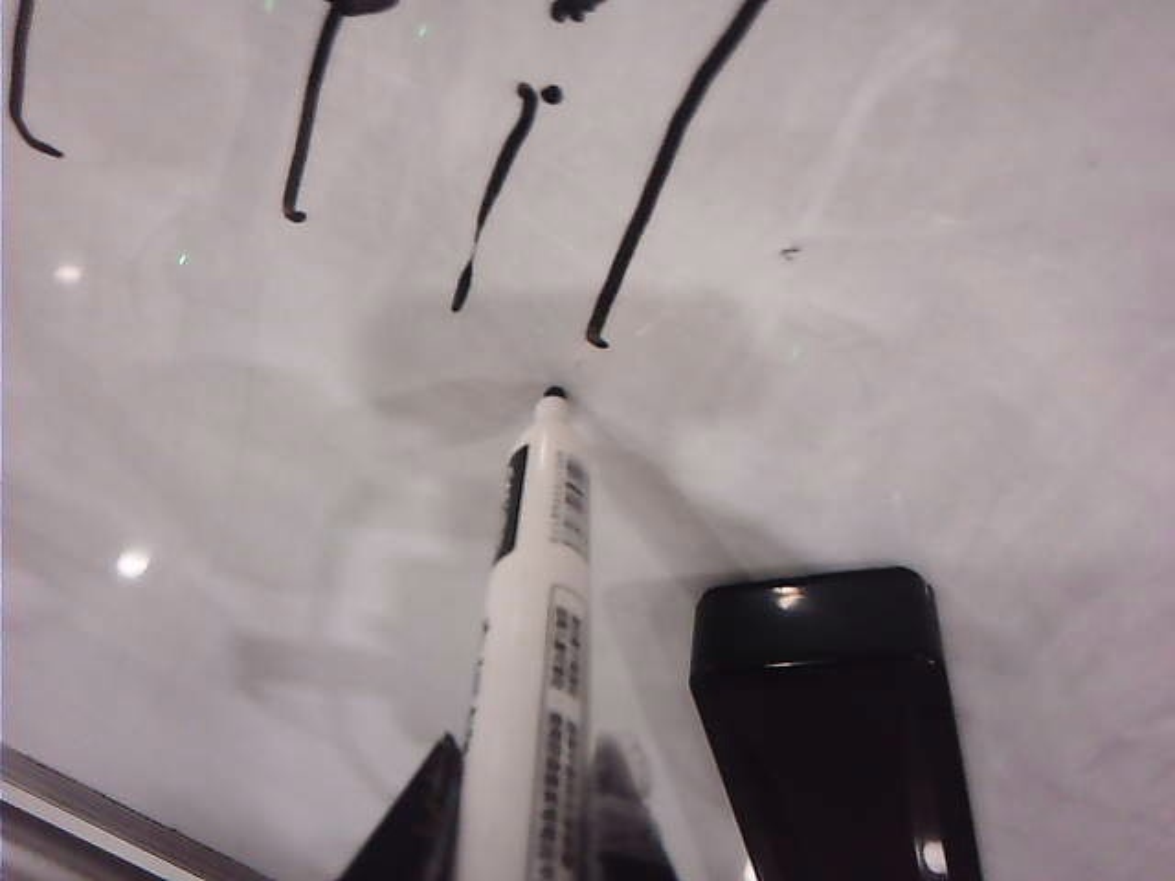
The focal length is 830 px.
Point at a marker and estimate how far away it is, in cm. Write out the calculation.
Pixel: (535, 643)
Edges: (484, 633), (588, 642)
Size in pixels = √((588 - 484)² + (642 - 633)²) = 104 px
Actual size ≈ 1.4 cm
Distance = focal length × actual size / size in pixels = 830 × 1.4 / 104 = 11.2 cm
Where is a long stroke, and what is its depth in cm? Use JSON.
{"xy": [661, 175], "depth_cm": 14.5}
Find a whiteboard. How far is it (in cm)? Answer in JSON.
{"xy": [955, 276], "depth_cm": 14.2}
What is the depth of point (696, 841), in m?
0.232
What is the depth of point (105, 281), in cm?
18.3
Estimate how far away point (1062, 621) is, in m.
0.170
